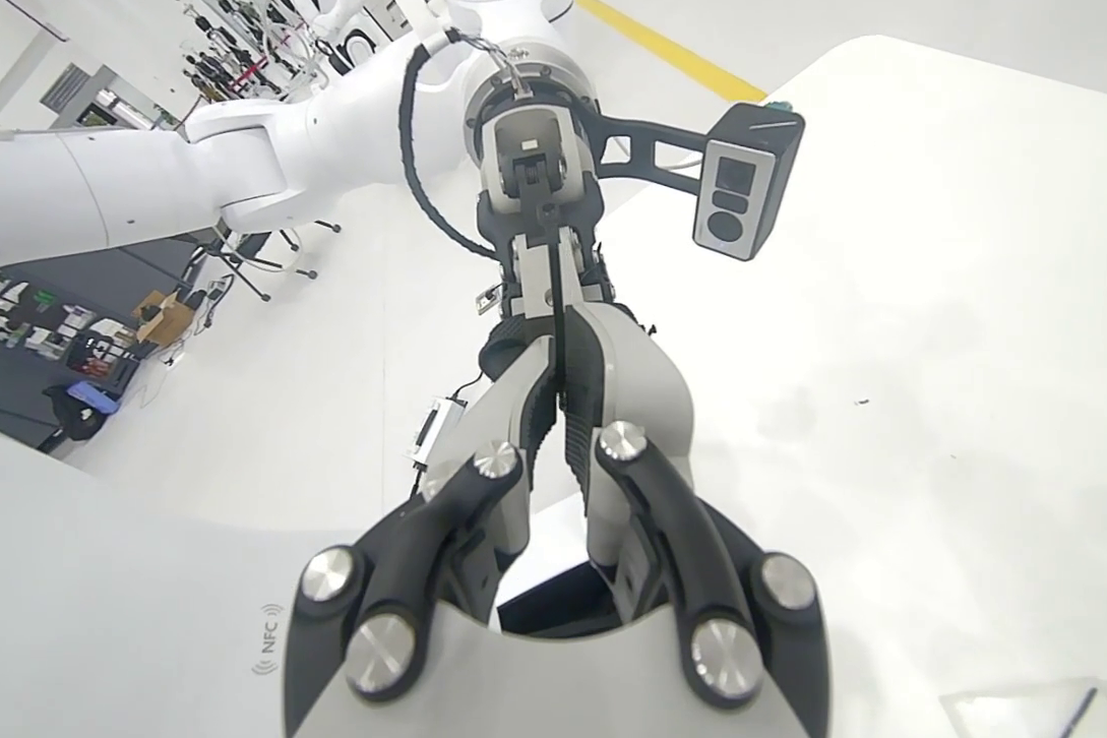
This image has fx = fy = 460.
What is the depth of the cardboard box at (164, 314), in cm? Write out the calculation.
Real size: about 45.8 cm
Opposite edges: (139, 340), (178, 301)
Apparent size = sqrt((178 - 139)^2 + (340 - 301)^2) = 55 px
Depth = focal length * real size / apparent size = 460 * 45.8 / 55 = 383.1 cm
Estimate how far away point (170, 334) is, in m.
4.068
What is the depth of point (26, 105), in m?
5.109
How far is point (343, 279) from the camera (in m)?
2.877
